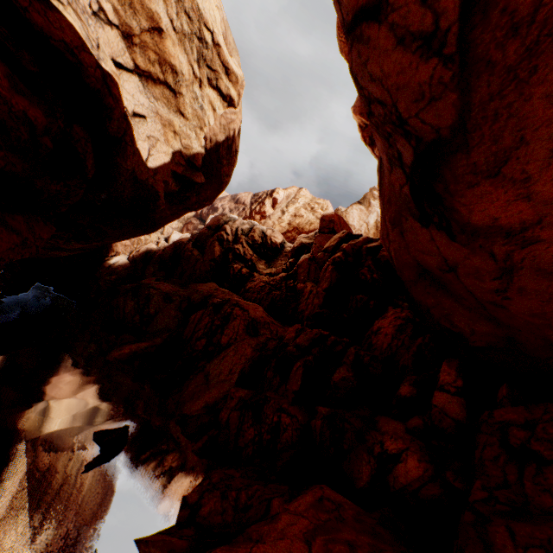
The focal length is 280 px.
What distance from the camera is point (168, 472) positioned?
38.2 feet

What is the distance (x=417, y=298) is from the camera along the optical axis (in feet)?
35.8

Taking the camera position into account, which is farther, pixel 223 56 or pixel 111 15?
pixel 223 56

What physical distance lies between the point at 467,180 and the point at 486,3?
269cm

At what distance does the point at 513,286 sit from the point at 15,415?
1886 cm

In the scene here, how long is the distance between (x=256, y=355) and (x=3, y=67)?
1549 cm

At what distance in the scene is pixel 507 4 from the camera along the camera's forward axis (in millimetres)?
3461

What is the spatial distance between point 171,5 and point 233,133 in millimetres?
8340

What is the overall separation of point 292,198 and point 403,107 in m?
39.7

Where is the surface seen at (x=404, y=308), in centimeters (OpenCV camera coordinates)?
(1009, 248, 2173)

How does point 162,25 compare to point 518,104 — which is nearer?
point 518,104

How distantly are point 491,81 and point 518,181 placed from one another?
74.0 inches

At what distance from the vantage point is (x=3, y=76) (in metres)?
6.91

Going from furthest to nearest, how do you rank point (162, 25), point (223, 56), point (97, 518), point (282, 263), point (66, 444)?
1. point (282, 263)
2. point (223, 56)
3. point (162, 25)
4. point (66, 444)
5. point (97, 518)

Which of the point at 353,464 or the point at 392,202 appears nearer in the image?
the point at 392,202

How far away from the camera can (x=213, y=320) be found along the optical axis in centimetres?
2184

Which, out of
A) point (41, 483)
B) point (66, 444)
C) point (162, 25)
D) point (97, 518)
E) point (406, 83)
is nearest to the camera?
point (406, 83)

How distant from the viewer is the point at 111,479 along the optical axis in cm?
1032

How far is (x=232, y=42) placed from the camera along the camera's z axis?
1950 centimetres

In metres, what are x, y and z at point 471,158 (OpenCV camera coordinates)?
(3.51, -2.13, 4.98)

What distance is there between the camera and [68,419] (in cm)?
1291

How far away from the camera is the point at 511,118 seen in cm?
423

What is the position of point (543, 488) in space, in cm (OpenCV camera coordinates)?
(552, 438, 570)
